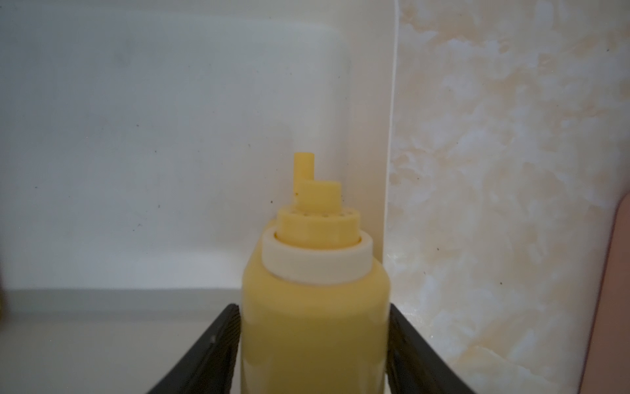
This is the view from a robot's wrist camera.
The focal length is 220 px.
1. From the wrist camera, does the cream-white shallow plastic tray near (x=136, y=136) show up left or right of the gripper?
Left.
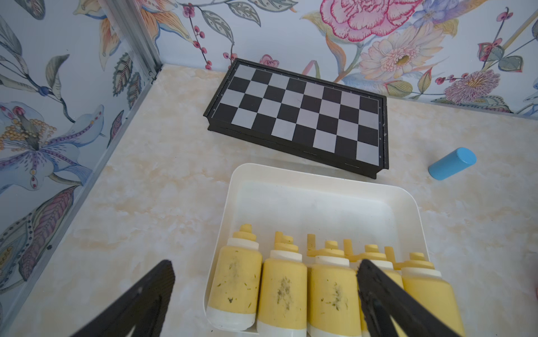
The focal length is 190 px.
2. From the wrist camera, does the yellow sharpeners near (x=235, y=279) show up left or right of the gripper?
Left.
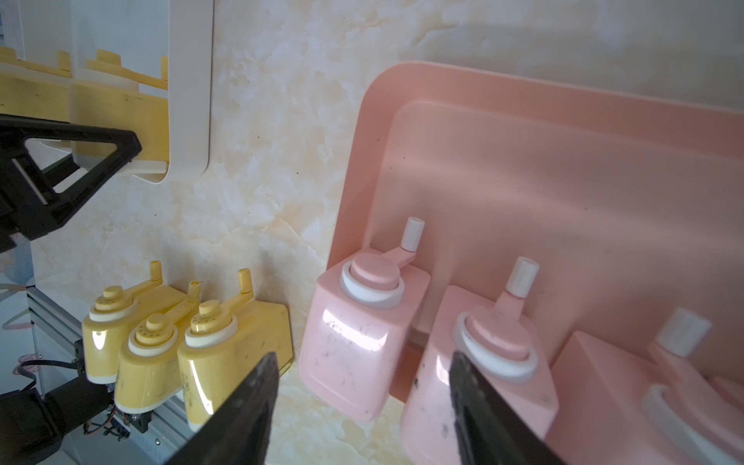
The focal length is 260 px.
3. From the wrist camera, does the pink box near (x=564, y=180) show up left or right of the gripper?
Right.
